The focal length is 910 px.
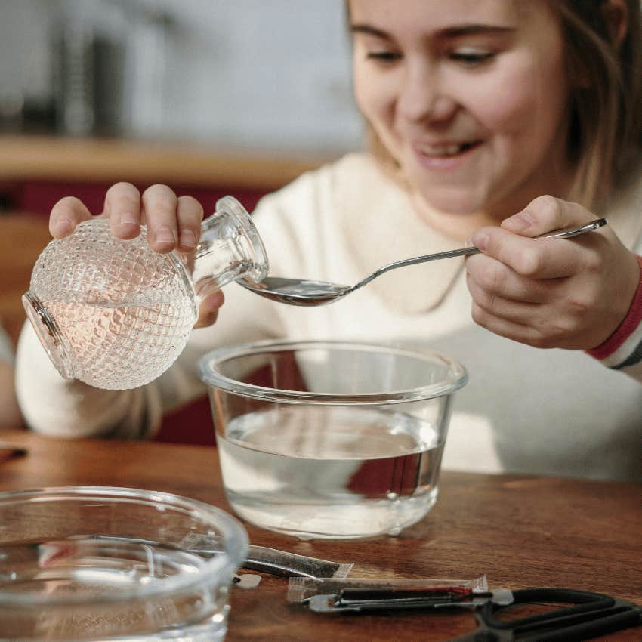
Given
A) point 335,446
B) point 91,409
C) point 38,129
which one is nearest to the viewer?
point 335,446

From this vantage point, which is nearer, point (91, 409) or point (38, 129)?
point (91, 409)

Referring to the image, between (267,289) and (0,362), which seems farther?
(0,362)

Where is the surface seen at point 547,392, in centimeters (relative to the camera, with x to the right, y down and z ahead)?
(27, 9, 109)

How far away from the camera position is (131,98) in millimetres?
2811

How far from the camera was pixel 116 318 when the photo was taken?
61 cm

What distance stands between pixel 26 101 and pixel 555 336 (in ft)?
7.91

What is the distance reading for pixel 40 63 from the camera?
2846 mm

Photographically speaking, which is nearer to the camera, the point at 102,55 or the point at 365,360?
the point at 365,360

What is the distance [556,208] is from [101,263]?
316mm

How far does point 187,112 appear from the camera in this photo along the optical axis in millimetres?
2779

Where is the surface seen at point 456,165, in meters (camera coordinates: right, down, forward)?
(0.15, -0.18, 1.04)

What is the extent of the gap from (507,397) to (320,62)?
1.81 meters

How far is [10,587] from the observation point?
0.51 meters

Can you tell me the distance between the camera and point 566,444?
1085mm

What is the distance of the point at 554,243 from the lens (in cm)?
65

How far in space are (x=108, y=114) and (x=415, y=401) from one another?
242 centimetres

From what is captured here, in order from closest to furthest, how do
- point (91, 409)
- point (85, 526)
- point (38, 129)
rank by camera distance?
point (85, 526) → point (91, 409) → point (38, 129)

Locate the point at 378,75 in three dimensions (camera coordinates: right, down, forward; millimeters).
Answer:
(65, -275, 1024)

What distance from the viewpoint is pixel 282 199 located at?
127cm

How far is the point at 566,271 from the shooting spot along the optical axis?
0.66 m

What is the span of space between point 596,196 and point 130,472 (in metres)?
0.63

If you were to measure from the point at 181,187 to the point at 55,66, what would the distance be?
96 cm
